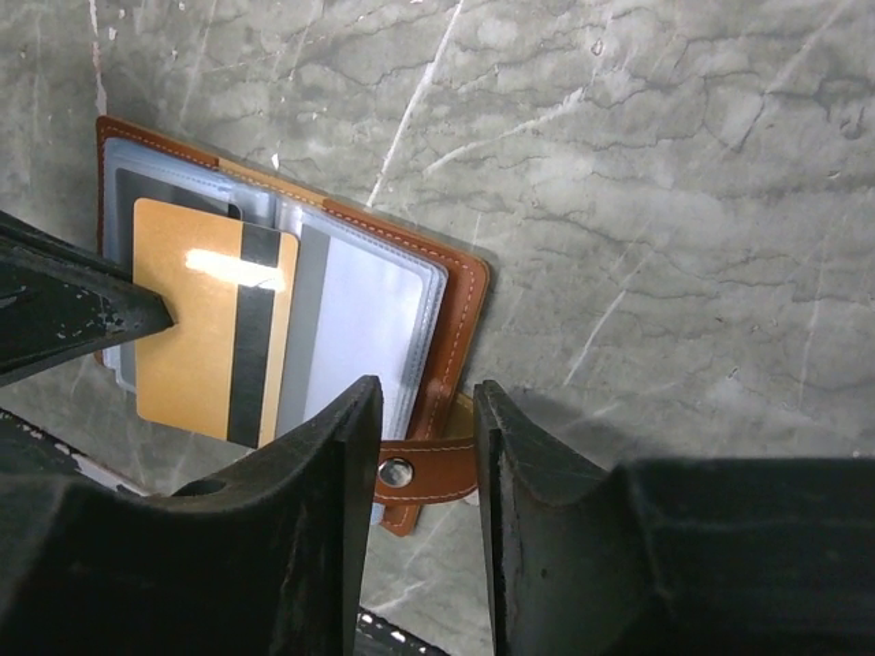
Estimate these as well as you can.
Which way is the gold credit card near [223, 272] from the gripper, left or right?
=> left
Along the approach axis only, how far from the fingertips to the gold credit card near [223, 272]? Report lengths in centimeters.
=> around 4.1 cm
